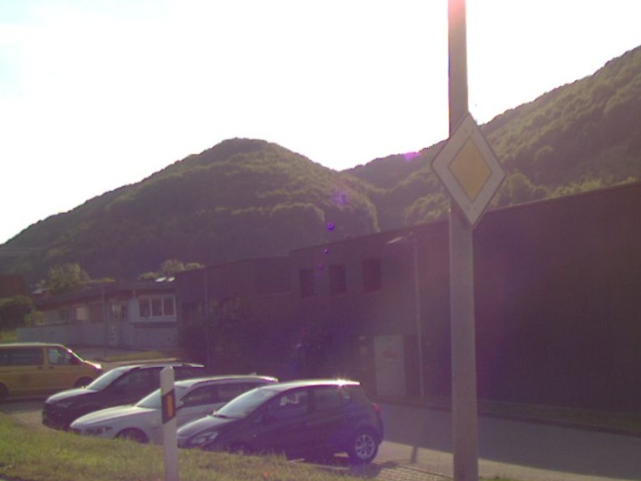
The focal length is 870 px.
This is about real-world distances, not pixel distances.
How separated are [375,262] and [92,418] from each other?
56.7 ft

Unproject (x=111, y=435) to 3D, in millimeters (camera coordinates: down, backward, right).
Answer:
(3516, -15801, -3859)

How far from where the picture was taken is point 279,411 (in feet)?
53.1

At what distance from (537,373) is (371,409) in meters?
10.6

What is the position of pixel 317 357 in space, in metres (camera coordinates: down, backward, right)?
(4.36, -33.08, -0.11)

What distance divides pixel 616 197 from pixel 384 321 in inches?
441

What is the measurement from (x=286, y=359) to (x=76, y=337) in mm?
50508

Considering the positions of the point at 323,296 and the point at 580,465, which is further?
the point at 323,296

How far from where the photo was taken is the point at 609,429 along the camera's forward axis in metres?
18.7

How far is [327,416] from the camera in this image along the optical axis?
1507 cm

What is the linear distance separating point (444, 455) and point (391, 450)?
3.58 feet

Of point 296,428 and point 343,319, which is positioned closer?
point 296,428

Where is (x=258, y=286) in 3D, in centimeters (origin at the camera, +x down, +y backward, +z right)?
(212, -4091, -293)

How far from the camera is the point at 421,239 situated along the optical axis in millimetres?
29975

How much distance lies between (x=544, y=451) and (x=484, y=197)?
11622 mm

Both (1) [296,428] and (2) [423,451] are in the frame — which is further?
(2) [423,451]

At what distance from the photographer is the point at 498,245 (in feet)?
85.7

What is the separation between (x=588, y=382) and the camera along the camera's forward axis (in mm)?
22940

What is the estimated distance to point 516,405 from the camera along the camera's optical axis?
25.6 metres

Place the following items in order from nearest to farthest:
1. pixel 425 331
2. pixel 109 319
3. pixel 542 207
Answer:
pixel 542 207 → pixel 425 331 → pixel 109 319

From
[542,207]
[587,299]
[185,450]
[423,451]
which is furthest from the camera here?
[542,207]

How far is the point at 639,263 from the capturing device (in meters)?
21.7

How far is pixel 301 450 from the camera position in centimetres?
1468
